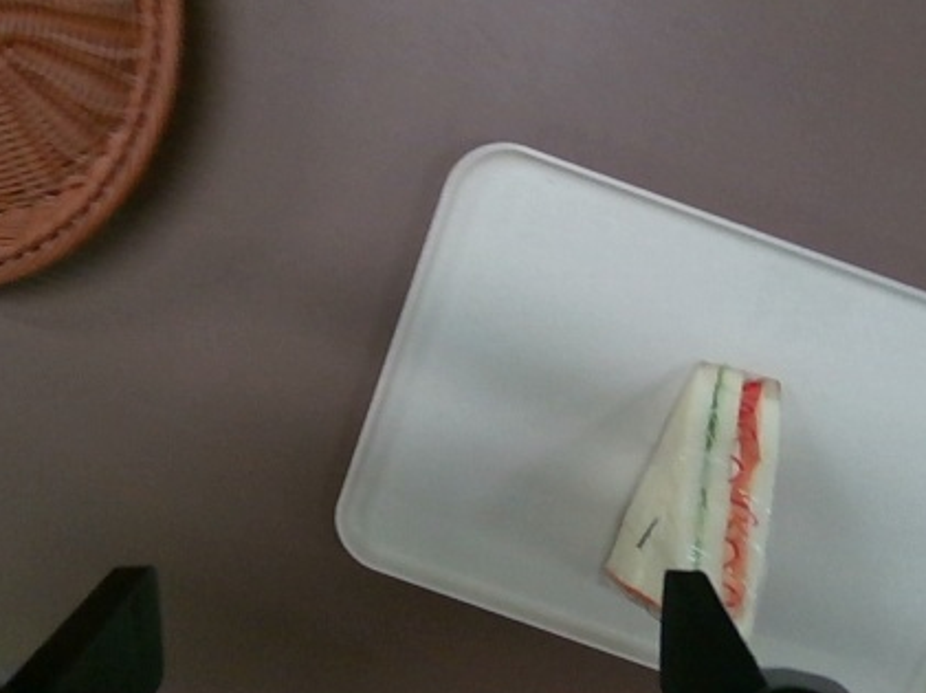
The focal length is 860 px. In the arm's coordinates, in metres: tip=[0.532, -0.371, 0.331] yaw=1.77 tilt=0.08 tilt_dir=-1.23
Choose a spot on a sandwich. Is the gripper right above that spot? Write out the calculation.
Sandwich: pixel (707, 489)
Spot straight below the gripper: (499, 299)
Offset right in the image ≈ 0.110 m
Offset up in the image ≈ -0.095 m
Image right, in the arm's axes = (cos(yaw), sin(yaw)) = (cos(1.77), sin(1.77)) = (-0.198, 0.980)
Image up, in the arm's axes = (-sin(yaw), cos(yaw)) = (-0.980, -0.198)
Move = offset right × image right + offset up × image up = 0.110 × (-0.198, 0.980) + (-0.095) × (-0.980, -0.198) = (0.071, 0.127) m
Target = tip + move = (0.532, -0.371) + (0.071, 0.127) = (0.603, -0.244) m
Length of the move = √(0.071² + 0.127²) = 0.145 m
Lined up (within 0.02 m)? 0.145 ≥ 0.02, so no
